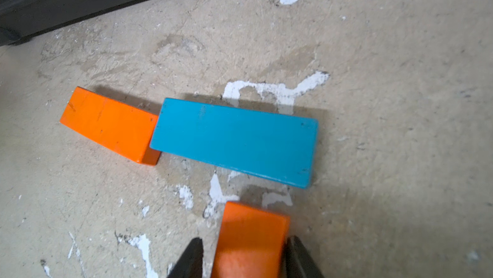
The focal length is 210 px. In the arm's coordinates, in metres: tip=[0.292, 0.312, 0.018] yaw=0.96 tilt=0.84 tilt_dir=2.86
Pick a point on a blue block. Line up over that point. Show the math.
Blue block: pixel (236, 142)
Going straight down, the gripper lands at: (243, 250)
Error right in the picture ≈ -0.002 m
Error up in the picture ≈ 0.045 m
Picture right, in the arm's axes = (cos(yaw), sin(yaw)) = (cos(0.96), sin(0.96)) = (0.574, 0.819)
Picture up, in the arm's axes = (-sin(yaw), cos(yaw)) = (-0.819, 0.574)
Move = error right · picture right + error up · picture up = -0.002 · (0.574, 0.819) + 0.045 · (-0.819, 0.574) = (-0.038, 0.024) m
New position = tip + move = (0.292, 0.312) + (-0.038, 0.024) = (0.254, 0.336) m
Length of the move = √((-0.038)² + 0.024²) = 0.045 m
Already lined up (within 0.02 m)? 0.045 ≥ 0.02, so no
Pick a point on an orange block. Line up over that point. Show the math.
Orange block: pixel (108, 124)
Going straight down, the gripper lands at: (243, 250)
Error right in the picture ≈ -0.094 m
Error up in the picture ≈ 0.064 m
Picture right, in the arm's axes = (cos(yaw), sin(yaw)) = (cos(0.96), sin(0.96)) = (0.574, 0.819)
Picture up, in the arm's axes = (-sin(yaw), cos(yaw)) = (-0.819, 0.574)
Move = error right · picture right + error up · picture up = -0.094 · (0.574, 0.819) + 0.064 · (-0.819, 0.574) = (-0.106, -0.040) m
New position = tip + move = (0.292, 0.312) + (-0.106, -0.040) = (0.186, 0.272) m
Length of the move = √((-0.106)² + (-0.040)²) = 0.113 m
Already lined up (within 0.02 m)? 0.113 ≥ 0.02, so no
